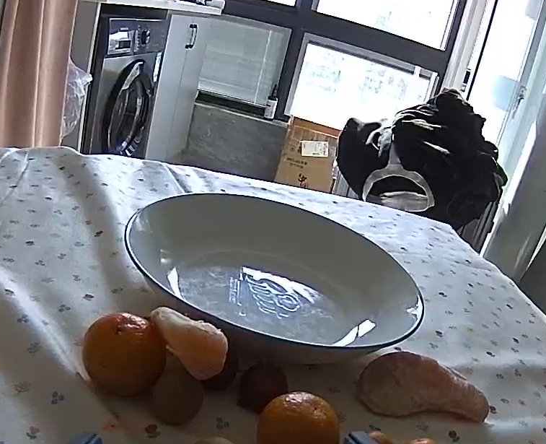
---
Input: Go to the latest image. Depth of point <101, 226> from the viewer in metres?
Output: In camera coordinates, point <101, 226> has a depth of 0.412 m.
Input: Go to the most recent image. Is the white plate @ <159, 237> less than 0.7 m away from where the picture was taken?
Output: Yes.
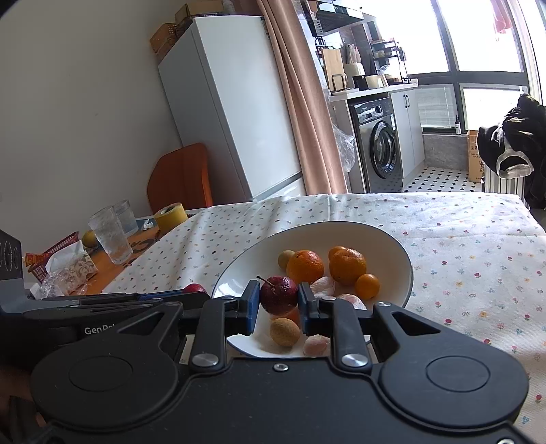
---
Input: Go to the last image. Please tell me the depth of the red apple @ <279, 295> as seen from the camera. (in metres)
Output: The red apple @ <279, 295> has a depth from the camera of 0.124 m.
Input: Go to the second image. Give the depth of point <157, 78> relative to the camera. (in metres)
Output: The estimated depth of point <157, 78> from the camera is 1.176 m.
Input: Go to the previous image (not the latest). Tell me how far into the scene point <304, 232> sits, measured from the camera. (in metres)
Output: The camera's distance to point <304, 232> comes out to 0.448 m.
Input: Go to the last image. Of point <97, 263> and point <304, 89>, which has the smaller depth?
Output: Of point <304, 89> and point <97, 263>, the one nearer the lens is point <97, 263>.
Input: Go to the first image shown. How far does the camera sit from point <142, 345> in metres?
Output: The camera sees point <142, 345> at a depth of 0.250 m.
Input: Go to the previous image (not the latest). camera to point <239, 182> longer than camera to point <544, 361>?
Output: Yes.
